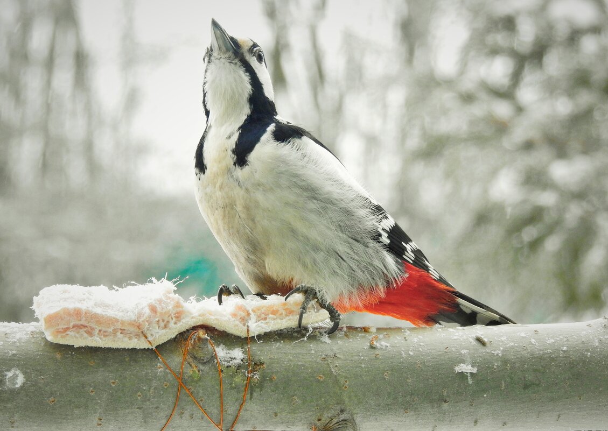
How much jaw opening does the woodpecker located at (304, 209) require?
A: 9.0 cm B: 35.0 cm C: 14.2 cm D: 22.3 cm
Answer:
A
